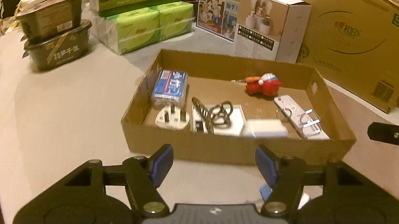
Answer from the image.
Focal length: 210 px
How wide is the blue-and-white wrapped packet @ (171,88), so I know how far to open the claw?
Around 5.7 centimetres.
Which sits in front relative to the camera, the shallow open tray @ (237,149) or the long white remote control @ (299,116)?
The shallow open tray.
